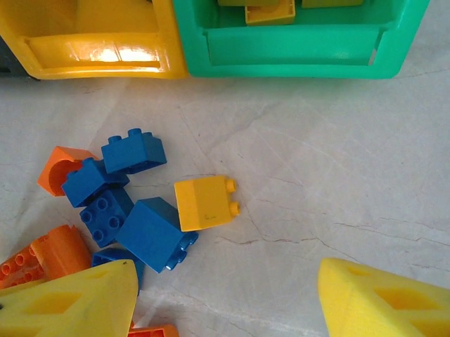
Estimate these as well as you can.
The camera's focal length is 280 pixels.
Operator: Asked which side of the yellow brick near (282, 13) the hollow yellow lego near (205, 205) is on, which answer would be the truth, right or left?
Robot: Left.
Operator: If a scanner bar swept this photo starting at its right side, which would it pass over later, the hollow yellow lego near (205, 205) or the yellow brick near (282, 13)?
Robot: The hollow yellow lego.
